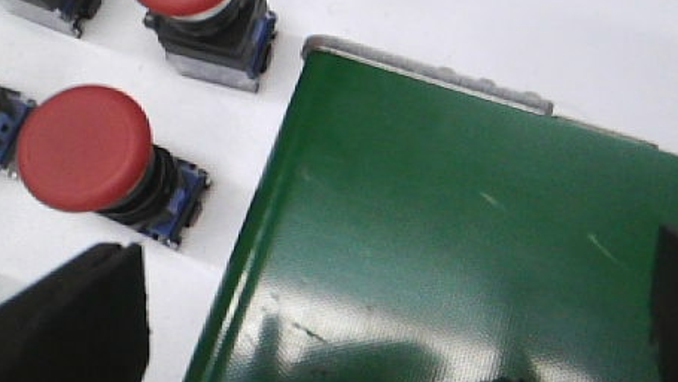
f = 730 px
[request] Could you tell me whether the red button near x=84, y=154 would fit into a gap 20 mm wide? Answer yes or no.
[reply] No.
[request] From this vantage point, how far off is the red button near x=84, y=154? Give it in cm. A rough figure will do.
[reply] 21
